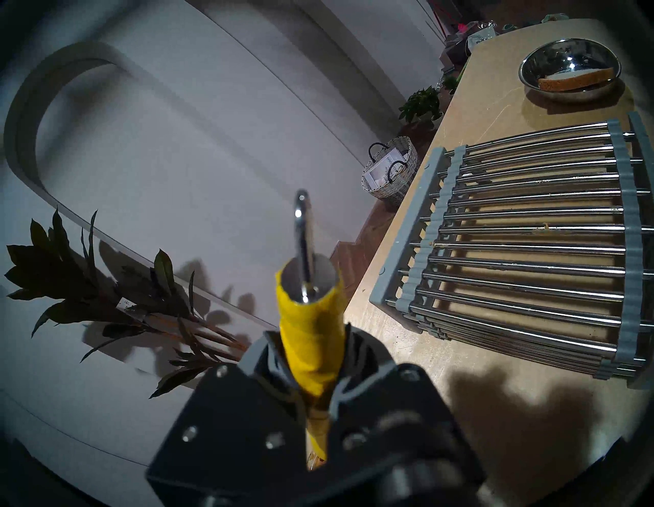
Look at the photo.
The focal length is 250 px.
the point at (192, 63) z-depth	1143 millimeters.
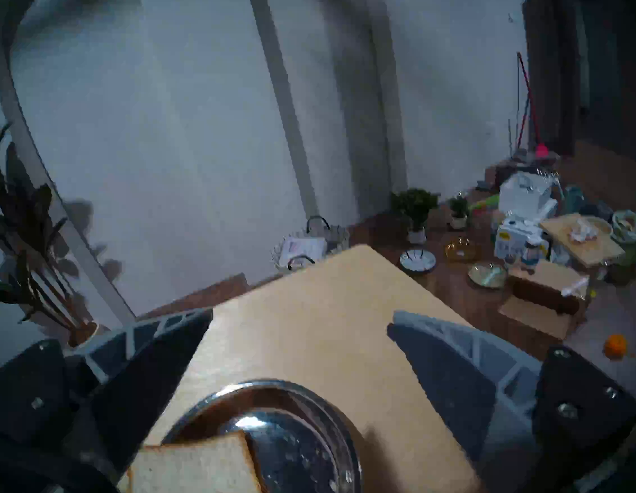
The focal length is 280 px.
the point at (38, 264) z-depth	1103 millimeters.
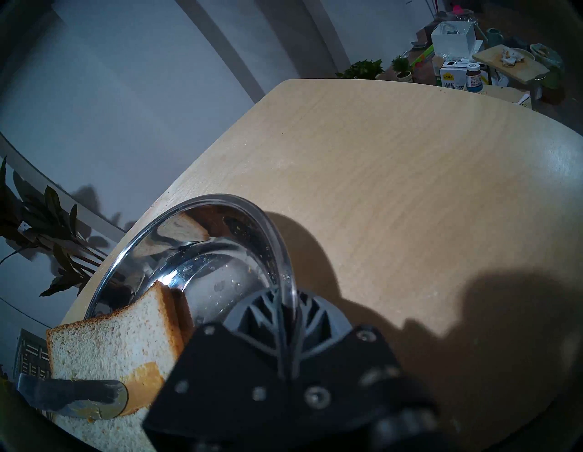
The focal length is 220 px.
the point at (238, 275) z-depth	147 millimeters.
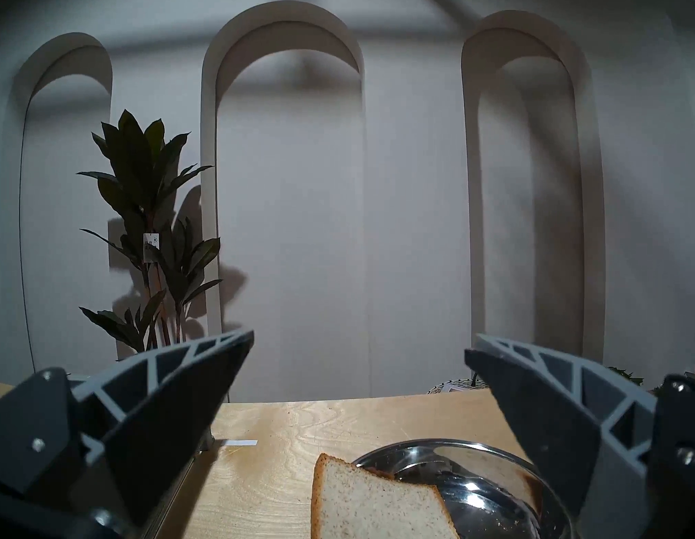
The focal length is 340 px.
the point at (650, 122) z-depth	1554 millimeters.
